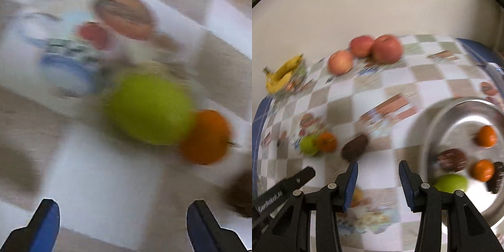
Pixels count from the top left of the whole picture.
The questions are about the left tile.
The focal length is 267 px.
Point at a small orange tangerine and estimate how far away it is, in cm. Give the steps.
Position in the image: (204, 137)
Edges: (194, 164), (221, 115)
Span in the image = √((221 − 194)² + (164 − 115)²) = 56 px
Real span ≈ 3.5 cm
Distance from the camera = focal length × real span / span in the image = 267 × 3.5 / 56 = 16.7 cm
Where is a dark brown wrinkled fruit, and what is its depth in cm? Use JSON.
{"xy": [250, 191], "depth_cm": 15.8}
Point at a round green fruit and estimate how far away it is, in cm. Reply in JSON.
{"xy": [151, 108], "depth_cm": 14.2}
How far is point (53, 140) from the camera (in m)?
0.151
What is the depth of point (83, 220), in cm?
14.5
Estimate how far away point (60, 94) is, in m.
0.158
